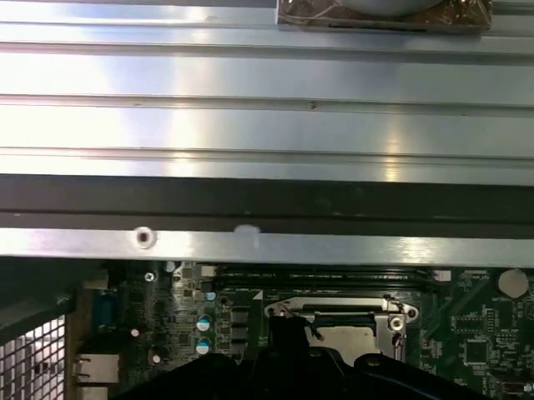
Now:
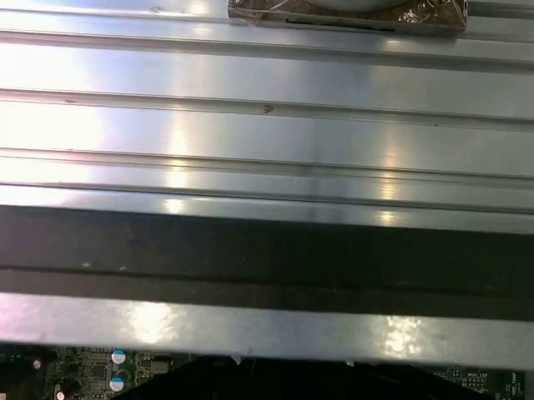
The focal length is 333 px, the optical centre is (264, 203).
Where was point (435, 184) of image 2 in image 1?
[464, 168]
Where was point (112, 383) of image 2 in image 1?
[198, 347]
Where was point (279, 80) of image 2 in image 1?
[324, 79]
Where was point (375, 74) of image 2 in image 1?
[409, 71]
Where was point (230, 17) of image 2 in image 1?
[279, 23]
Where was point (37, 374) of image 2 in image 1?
[132, 342]
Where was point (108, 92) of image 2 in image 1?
[170, 95]
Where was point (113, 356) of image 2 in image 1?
[199, 324]
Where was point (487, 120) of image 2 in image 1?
[509, 109]
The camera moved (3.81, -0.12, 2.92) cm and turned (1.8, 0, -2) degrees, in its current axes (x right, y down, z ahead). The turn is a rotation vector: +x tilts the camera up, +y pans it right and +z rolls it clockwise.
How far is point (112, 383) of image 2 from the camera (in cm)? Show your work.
Same point in image 1: (198, 347)
Lens distortion: small
Without the rotation = (198, 347) rotated by (-1.8, 0, 2) degrees = (192, 357)
Shift in x = 192 - 112 = 80 px
Pixels from centre = 192 - 264 = -72 px
Depth = (focal length * move right - pixels from centre * move ahead) / shift = (333 * 3.81 - (-72) * 2.92) / 80 = (1268.73 - (-210.24)) / 80 = 1478.97 / 80 = 18.5 cm
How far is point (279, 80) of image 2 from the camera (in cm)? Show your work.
Same point in image 1: (324, 79)
Lens distortion: small
Without the rotation = (324, 79) rotated by (-1.8, 0, 2) degrees = (327, 93)
Shift in x = 327 - 279 = 48 px
Pixels from centre = 327 - 264 = 63 px
Depth = (focal length * move right - pixels from centre * move ahead) / shift = (333 * 3.81 - 63 * 2.92) / 48 = (1268.73 - 183.96) / 48 = 1084.77 / 48 = 22.6 cm
